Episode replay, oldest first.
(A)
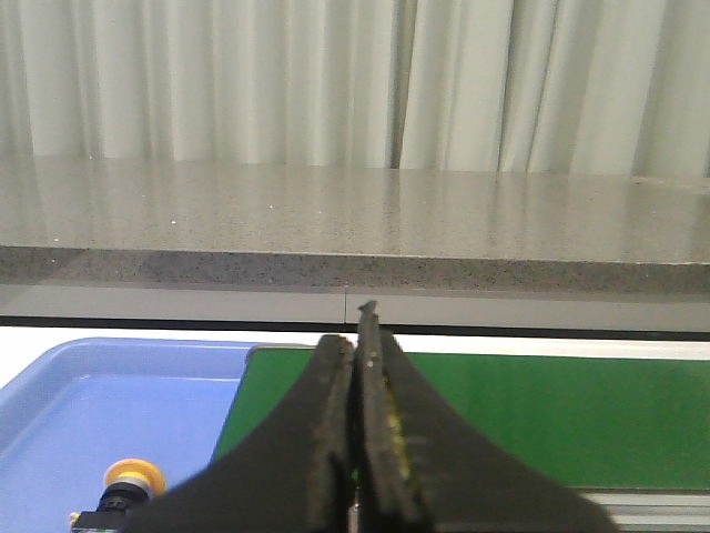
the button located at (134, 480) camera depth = 34.0 cm
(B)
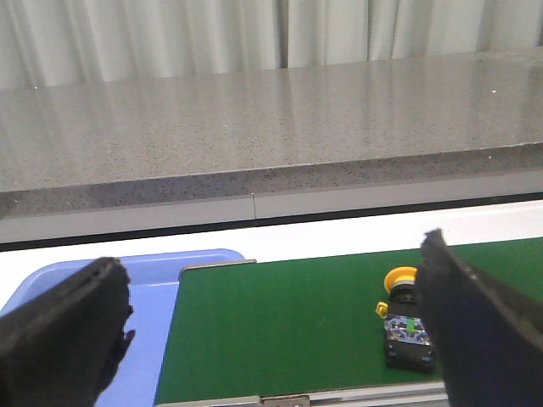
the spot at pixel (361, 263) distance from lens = 41.3 cm
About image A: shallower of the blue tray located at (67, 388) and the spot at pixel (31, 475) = the spot at pixel (31, 475)
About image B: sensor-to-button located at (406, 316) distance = 32.9 cm
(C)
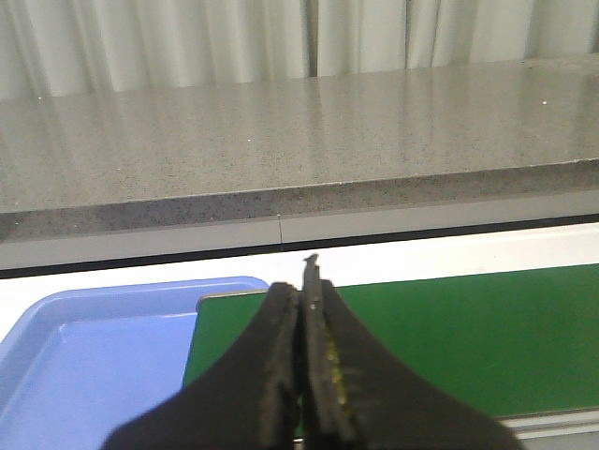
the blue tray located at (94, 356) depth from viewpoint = 45.6 cm
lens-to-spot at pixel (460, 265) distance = 55.4 cm
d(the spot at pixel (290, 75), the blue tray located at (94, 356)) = 83.9 cm
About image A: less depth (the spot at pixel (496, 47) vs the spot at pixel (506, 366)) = the spot at pixel (506, 366)
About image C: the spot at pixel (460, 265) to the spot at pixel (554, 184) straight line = 16.7 cm
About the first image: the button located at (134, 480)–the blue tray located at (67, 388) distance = 18.9 cm
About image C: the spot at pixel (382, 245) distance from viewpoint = 60.5 cm
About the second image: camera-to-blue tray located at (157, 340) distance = 42.8 cm
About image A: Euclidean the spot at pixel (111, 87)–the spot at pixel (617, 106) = 106.8 cm
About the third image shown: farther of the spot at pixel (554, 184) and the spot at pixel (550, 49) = the spot at pixel (550, 49)
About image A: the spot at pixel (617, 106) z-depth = 116.5 cm
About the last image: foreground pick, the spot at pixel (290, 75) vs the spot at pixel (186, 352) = the spot at pixel (186, 352)
